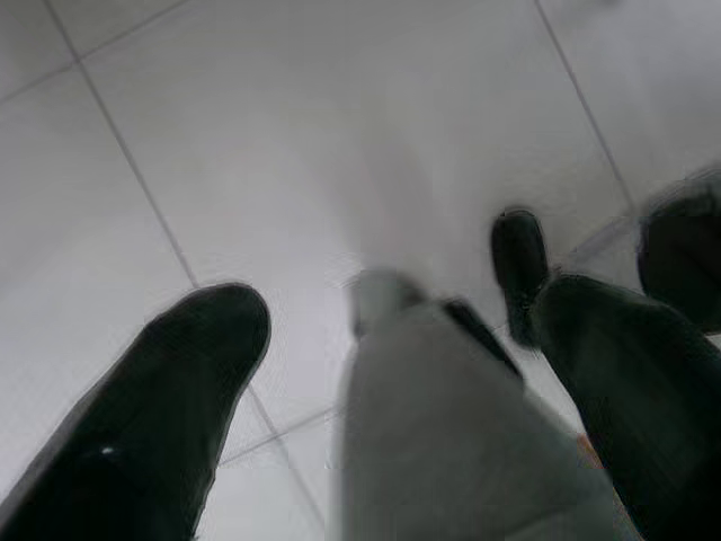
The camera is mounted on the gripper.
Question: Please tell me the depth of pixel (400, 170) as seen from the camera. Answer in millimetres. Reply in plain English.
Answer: The camera sees pixel (400, 170) at a depth of 571 millimetres.

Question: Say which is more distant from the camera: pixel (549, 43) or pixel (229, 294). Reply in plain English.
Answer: Out of pixel (549, 43) and pixel (229, 294), the one further from the camera is pixel (549, 43).

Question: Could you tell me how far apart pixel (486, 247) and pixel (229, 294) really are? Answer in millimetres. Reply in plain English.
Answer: The distance of pixel (486, 247) from pixel (229, 294) is about 518 millimetres.

